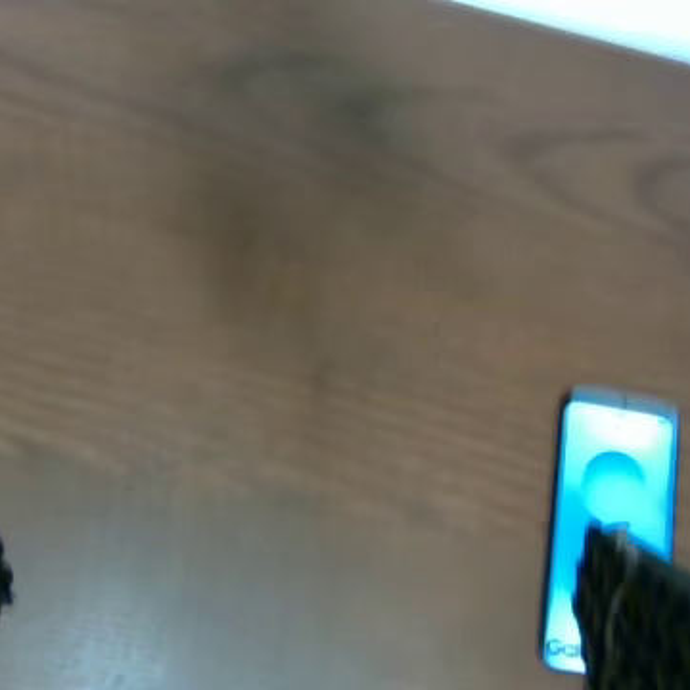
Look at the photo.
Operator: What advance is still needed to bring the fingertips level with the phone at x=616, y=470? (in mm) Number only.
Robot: 233
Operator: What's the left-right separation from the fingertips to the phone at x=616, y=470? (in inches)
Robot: right: 7.6
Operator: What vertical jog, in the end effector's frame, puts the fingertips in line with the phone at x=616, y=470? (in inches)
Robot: down: 6.3
